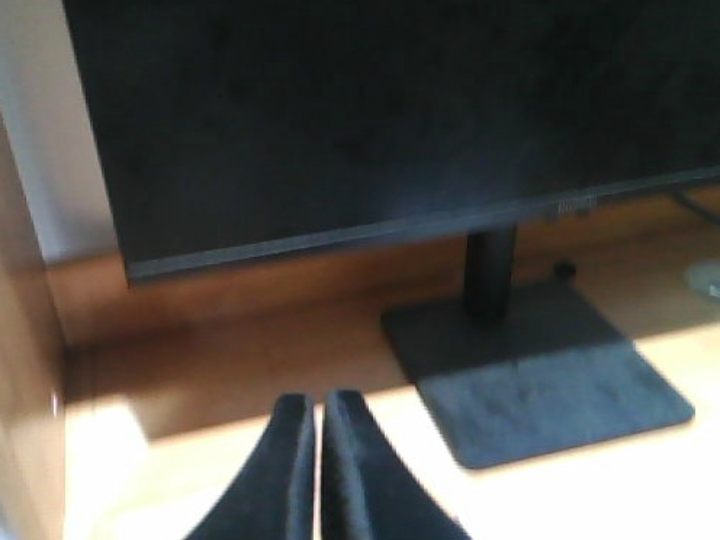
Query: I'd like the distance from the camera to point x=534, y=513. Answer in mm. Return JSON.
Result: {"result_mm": 446}
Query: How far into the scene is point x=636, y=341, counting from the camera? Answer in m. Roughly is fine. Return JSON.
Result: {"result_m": 0.59}
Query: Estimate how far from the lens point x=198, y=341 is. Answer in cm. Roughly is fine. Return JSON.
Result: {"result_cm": 60}
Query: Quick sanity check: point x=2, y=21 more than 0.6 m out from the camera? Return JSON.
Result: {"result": false}
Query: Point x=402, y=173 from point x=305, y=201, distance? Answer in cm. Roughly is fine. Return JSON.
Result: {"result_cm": 6}
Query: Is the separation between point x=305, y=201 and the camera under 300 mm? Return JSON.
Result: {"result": false}
